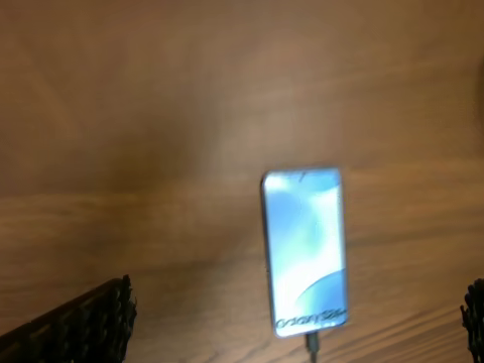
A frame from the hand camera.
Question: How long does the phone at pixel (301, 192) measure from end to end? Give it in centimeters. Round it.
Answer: 16

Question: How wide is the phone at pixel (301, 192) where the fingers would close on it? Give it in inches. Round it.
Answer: 3

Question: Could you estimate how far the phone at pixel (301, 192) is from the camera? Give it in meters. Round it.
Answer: 0.31

